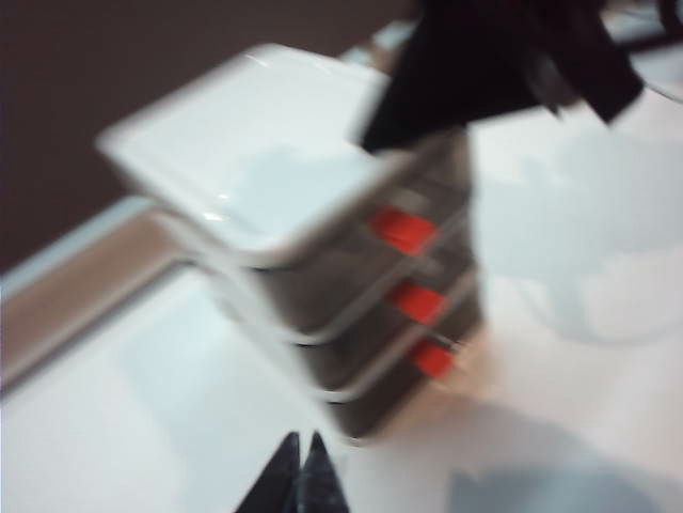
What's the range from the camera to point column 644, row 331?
28.7 centimeters
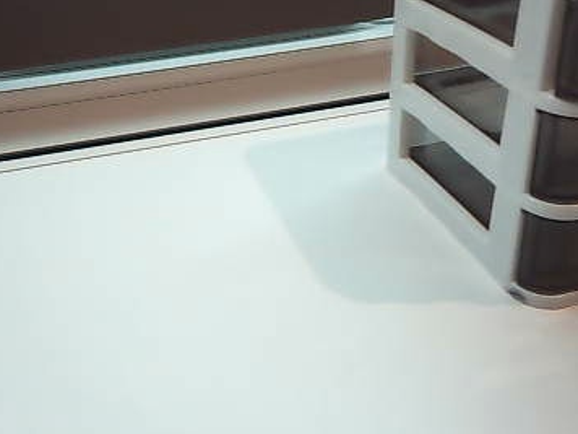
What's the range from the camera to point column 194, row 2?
61.4 centimeters
